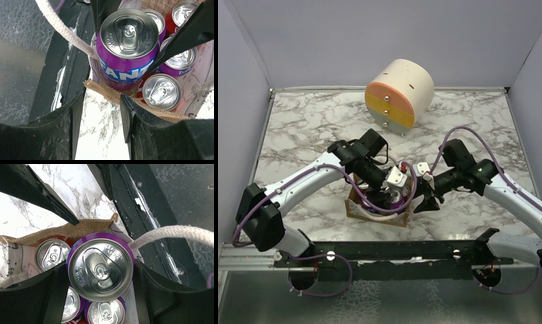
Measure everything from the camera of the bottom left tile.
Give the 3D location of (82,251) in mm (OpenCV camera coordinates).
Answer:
(-21, 4, 109)

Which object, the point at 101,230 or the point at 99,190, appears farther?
the point at 99,190

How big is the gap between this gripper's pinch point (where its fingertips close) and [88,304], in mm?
84

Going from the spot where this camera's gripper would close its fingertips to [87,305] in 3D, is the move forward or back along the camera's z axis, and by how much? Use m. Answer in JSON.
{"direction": "forward", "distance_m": 0.044}

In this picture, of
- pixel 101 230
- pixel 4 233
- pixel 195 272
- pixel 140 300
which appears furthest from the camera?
pixel 195 272

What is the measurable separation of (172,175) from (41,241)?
1.146 ft

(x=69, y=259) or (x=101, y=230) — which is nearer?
(x=69, y=259)

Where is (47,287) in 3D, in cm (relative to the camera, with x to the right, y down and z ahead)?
(-3.3, 2.3, 7.1)

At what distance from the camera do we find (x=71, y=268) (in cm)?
10.9

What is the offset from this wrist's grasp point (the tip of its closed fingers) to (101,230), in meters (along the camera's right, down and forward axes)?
(-0.001, -0.039, 0.027)

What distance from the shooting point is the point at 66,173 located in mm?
315

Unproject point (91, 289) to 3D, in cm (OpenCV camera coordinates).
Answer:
(-1.4, 3.7, 11.1)

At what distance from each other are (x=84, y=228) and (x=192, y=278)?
29.9 cm

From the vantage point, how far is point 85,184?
12.46 inches

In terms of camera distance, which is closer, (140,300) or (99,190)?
(140,300)

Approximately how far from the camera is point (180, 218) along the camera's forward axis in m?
0.329

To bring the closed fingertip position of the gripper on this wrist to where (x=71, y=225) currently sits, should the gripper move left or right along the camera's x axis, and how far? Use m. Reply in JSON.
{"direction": "left", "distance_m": 0.037}

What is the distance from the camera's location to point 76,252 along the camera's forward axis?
0.357 ft

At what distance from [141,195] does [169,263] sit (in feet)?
0.591

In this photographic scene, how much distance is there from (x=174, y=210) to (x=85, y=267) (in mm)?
307

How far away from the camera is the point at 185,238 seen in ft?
1.068

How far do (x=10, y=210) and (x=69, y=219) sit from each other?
0.843ft

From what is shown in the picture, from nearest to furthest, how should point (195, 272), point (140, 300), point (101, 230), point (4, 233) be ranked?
point (140, 300), point (101, 230), point (4, 233), point (195, 272)

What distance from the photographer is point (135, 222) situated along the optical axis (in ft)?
1.054

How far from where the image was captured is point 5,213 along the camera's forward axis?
0.971 feet

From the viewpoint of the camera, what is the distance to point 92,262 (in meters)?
0.109

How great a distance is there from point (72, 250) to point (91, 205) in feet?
0.744
